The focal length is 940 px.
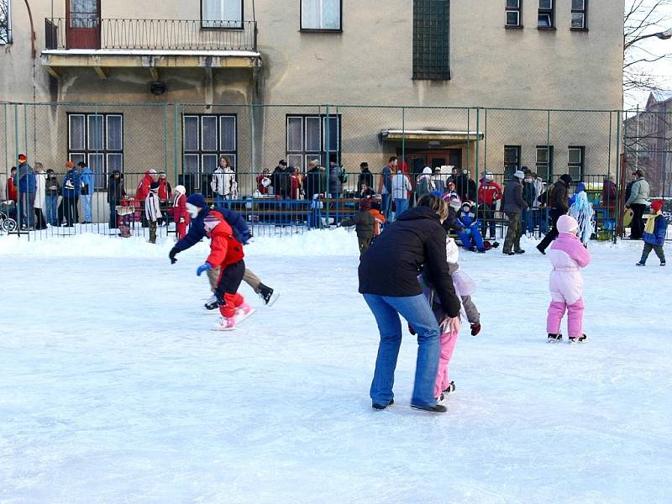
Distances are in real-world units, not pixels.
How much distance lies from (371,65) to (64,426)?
2048 cm

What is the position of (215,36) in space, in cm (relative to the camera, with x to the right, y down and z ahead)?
(-319, -569, 2484)

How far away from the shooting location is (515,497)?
4547mm

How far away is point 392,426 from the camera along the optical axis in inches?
230

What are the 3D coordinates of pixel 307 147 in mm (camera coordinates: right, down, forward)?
(-747, -2774, 24938)

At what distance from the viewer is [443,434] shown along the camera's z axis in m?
5.66

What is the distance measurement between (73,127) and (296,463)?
2115 centimetres

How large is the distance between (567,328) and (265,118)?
1679 cm

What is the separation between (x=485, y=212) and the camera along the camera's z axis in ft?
66.3

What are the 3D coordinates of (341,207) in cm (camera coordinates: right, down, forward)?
(12, -96, 2041)

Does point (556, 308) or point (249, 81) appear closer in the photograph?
point (556, 308)

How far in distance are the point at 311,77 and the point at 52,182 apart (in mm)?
7756

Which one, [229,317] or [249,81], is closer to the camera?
[229,317]

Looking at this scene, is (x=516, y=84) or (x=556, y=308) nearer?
(x=556, y=308)

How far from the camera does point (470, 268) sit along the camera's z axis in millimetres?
15922

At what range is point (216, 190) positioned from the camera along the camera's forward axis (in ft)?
67.8

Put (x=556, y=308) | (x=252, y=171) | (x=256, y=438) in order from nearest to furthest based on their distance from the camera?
(x=256, y=438)
(x=556, y=308)
(x=252, y=171)

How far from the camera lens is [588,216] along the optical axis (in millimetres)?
19047

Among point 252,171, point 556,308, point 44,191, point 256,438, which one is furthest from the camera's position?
point 252,171

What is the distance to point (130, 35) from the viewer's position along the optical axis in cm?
2455

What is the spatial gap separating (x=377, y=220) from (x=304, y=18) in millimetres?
11451

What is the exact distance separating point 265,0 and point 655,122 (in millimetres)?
31150

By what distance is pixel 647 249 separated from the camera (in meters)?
16.0
